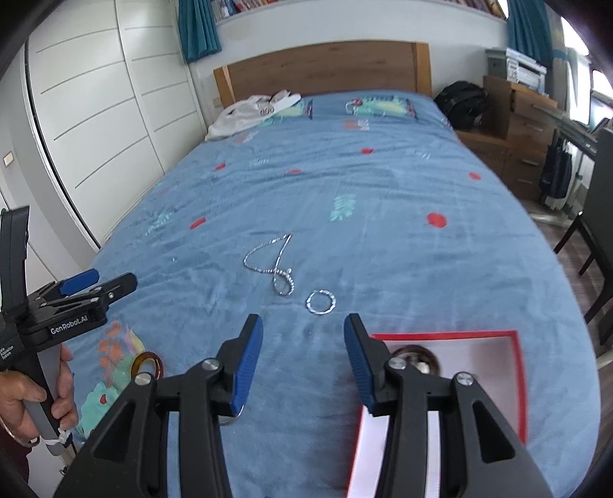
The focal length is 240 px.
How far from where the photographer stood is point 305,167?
66.3cm

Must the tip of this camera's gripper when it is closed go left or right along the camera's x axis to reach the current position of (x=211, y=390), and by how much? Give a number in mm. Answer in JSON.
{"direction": "left", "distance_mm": 32}

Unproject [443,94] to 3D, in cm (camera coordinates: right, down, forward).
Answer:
(94.4, -110.2, 108.0)

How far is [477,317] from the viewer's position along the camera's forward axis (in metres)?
0.261

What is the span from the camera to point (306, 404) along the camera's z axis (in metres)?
0.236

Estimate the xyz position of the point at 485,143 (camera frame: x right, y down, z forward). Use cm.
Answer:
(115.5, -72.0, 101.5)

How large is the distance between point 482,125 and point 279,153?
5.176ft

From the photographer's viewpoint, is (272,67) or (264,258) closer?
(264,258)

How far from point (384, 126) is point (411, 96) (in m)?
0.452

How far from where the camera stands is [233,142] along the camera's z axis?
3.440 ft

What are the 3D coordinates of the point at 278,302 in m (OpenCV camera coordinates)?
(-0.037, 0.066, 0.348)

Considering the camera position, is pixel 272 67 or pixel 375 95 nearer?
pixel 375 95

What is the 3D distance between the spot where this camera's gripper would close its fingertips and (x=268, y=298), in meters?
0.235

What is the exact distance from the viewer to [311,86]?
132.7 cm

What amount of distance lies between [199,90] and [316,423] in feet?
7.323

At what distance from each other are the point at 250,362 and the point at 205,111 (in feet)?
7.186

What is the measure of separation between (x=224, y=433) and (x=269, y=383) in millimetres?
94

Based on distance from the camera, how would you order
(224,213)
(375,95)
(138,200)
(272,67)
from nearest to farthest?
(224,213) → (375,95) → (138,200) → (272,67)

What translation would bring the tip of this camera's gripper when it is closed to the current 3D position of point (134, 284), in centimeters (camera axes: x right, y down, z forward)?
(-15.9, -1.2, 4.9)

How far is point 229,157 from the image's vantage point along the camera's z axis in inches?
34.46

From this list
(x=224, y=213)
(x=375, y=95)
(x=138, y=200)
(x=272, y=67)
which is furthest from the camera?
(x=272, y=67)

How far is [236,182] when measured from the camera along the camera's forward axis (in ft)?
2.215

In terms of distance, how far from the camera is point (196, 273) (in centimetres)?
42.4

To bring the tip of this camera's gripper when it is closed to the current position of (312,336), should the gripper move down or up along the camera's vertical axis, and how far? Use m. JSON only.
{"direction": "down", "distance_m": 0.068}

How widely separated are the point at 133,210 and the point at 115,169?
502 millimetres

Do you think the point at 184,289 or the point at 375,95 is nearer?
the point at 184,289

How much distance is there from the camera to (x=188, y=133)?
152.7cm
